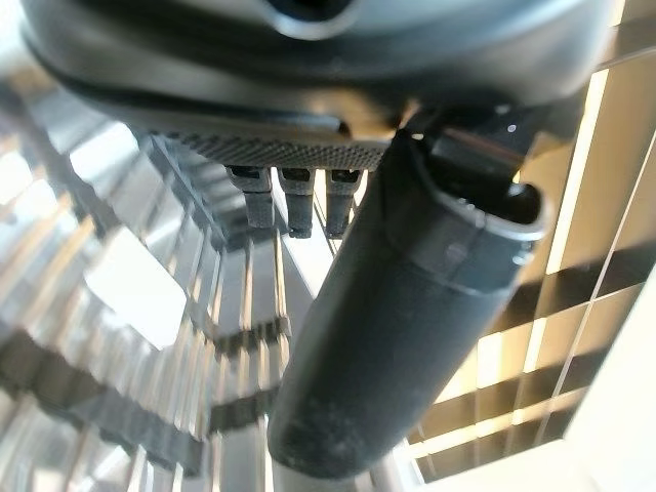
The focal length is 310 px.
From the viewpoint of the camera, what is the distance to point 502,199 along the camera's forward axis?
55 millimetres

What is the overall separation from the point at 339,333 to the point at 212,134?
4.4cm

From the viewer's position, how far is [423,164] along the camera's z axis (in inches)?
2.00

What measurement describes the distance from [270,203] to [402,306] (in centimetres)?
13.4

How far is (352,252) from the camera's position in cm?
6.0

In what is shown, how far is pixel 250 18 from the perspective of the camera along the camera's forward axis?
0.039 m

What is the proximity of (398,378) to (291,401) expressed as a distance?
0.026 meters

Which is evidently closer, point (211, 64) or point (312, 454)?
point (211, 64)

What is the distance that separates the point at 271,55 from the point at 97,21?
0.021 meters

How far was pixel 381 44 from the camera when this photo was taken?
0.131 ft

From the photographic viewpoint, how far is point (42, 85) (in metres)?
0.162

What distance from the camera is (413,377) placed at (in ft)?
0.201

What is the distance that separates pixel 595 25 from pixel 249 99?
49mm

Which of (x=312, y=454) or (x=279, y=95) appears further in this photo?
(x=312, y=454)

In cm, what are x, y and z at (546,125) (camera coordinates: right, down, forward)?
(3.3, -2.1, 5.0)

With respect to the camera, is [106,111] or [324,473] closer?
[106,111]

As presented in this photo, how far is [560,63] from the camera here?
4.4cm

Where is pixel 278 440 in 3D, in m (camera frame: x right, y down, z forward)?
(-0.015, 0.043, 0.075)

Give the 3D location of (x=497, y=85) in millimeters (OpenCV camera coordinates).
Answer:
(22, -25, 45)

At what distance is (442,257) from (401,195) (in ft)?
0.041

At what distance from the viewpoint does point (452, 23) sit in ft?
0.127
